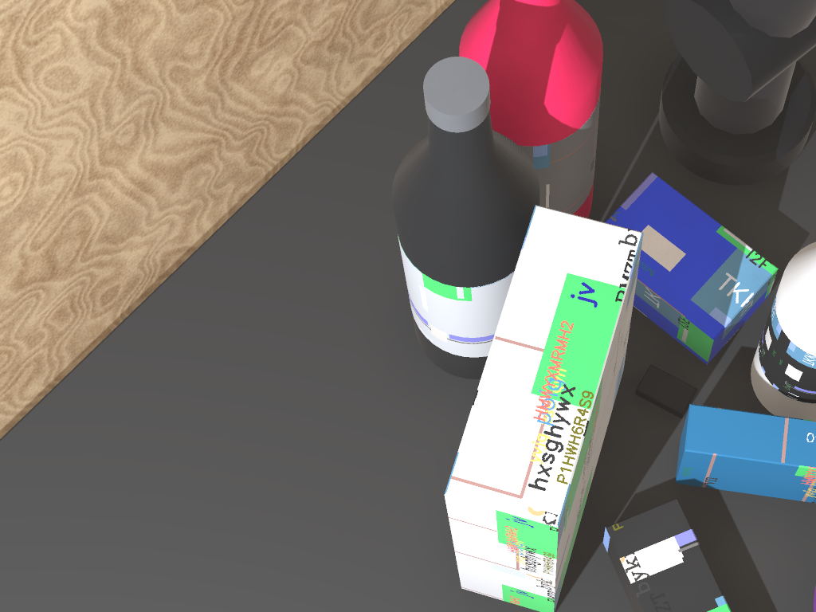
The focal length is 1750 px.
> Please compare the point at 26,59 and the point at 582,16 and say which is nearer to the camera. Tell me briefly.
Going with the point at 582,16.
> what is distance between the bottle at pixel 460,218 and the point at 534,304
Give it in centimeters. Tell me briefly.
5.7 cm
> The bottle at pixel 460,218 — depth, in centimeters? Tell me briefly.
Maybe 86.2 cm.
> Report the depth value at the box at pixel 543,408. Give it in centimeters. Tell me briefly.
Close to 82.6 cm.
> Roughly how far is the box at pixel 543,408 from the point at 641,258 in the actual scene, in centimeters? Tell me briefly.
Close to 22.8 cm.
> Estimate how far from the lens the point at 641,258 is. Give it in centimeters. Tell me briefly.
Its depth is about 102.8 cm.
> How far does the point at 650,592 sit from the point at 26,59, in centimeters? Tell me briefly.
roughly 49.6 cm
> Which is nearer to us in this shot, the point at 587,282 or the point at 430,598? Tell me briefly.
The point at 587,282 is the nearer one.
